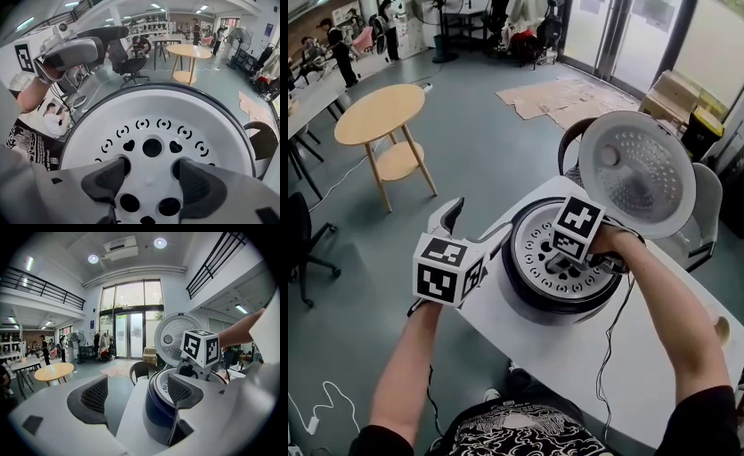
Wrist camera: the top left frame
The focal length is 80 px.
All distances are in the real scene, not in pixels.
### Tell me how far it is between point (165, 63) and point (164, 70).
Around 0.59 m.

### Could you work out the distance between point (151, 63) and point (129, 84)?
Around 1.46 m.

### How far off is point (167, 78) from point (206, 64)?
Around 2.01 m.

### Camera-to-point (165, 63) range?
Around 2.67 m.

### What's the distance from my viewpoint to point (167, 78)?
Around 2.11 m.

